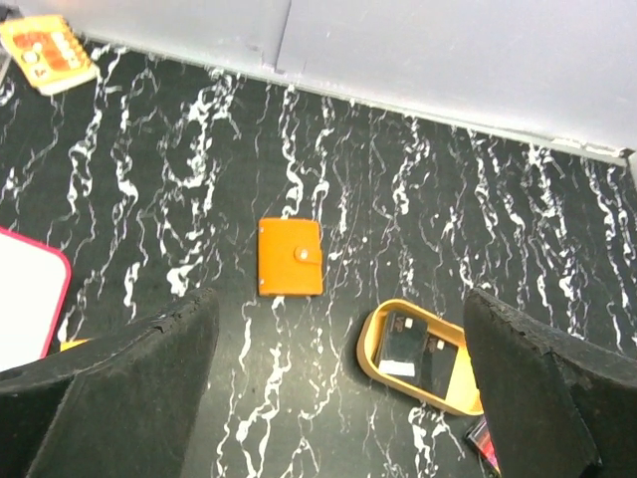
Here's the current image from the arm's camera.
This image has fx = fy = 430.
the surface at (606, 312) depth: 691 millimetres
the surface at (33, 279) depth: 449 millimetres
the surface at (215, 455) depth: 473 millimetres
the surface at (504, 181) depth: 746 millimetres
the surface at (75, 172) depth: 559 millimetres
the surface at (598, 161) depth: 838 millimetres
